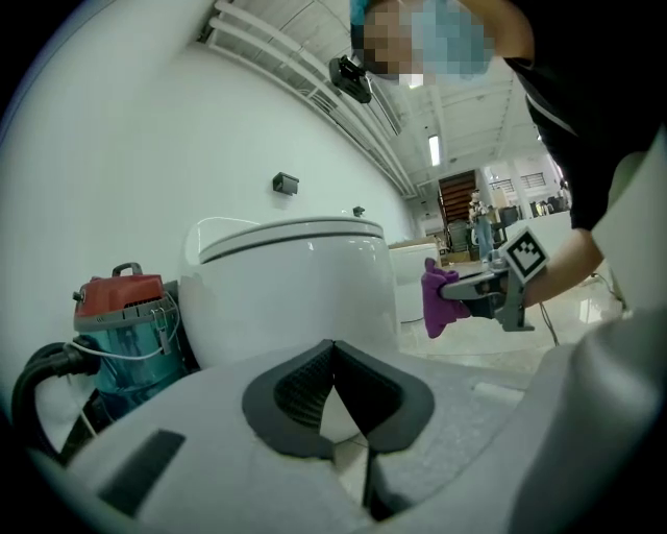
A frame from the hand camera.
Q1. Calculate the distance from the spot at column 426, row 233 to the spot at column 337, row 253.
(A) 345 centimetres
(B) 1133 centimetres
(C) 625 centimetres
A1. C

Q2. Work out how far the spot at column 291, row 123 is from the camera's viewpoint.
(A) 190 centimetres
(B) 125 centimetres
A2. B

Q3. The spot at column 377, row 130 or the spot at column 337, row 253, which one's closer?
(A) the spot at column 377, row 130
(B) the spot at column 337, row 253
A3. B

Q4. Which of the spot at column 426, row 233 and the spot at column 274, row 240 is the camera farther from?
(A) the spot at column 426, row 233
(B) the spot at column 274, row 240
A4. A

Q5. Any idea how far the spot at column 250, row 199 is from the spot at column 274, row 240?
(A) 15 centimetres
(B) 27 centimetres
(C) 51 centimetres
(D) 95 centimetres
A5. D

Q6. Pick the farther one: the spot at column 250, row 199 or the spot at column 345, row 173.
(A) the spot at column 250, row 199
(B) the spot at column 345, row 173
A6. B

